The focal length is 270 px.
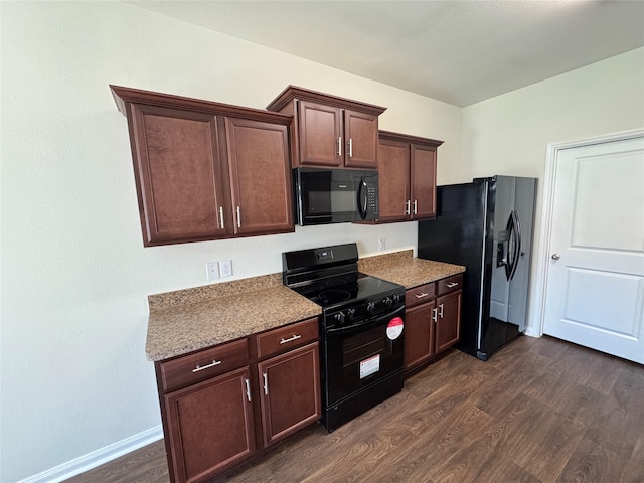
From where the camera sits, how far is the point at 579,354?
2686 mm

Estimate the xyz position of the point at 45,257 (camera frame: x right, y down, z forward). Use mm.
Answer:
(-1521, 86, 1485)

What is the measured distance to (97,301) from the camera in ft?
5.32

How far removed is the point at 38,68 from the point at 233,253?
4.65ft

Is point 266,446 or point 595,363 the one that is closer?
point 266,446

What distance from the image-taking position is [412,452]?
5.61 feet

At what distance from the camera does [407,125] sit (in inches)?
116

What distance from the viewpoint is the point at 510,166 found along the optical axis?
3094mm

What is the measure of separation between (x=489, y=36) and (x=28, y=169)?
305cm

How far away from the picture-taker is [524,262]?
2.87 metres

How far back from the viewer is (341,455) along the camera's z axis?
5.57 ft

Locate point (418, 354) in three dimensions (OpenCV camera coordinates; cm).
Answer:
(85, 100, 238)

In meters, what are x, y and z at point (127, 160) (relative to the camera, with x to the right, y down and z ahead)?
(-1.19, -0.49, 1.65)

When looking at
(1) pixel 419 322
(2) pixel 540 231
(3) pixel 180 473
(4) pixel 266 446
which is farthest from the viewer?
(2) pixel 540 231

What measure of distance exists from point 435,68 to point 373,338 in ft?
7.92

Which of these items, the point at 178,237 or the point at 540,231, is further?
the point at 540,231

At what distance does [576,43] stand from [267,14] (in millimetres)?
2390

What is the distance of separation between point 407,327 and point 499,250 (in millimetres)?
1203

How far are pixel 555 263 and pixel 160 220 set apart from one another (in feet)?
12.2

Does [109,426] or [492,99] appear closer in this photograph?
[109,426]

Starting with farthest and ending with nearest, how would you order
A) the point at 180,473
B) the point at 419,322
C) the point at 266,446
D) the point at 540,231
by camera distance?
the point at 540,231, the point at 419,322, the point at 266,446, the point at 180,473

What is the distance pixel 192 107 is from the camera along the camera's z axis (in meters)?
1.49

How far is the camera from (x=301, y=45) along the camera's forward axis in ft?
6.69
